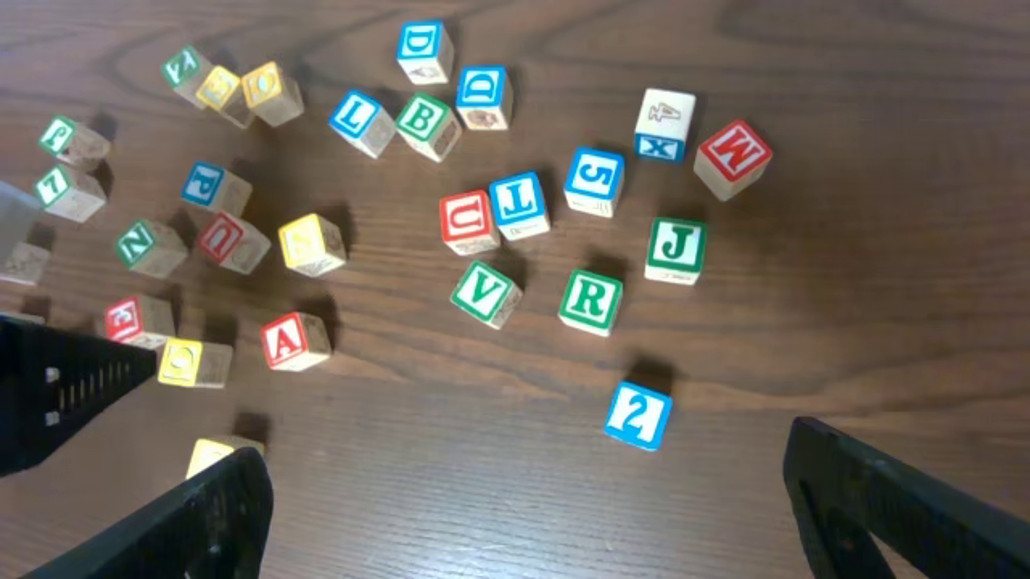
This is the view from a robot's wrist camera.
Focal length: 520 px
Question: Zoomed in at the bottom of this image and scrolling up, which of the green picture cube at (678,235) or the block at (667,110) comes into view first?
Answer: the green picture cube

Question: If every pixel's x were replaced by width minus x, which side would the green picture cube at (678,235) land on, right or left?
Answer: left

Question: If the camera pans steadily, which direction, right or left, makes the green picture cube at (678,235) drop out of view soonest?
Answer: left

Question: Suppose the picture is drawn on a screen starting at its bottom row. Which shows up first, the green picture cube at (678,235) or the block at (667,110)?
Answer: the green picture cube

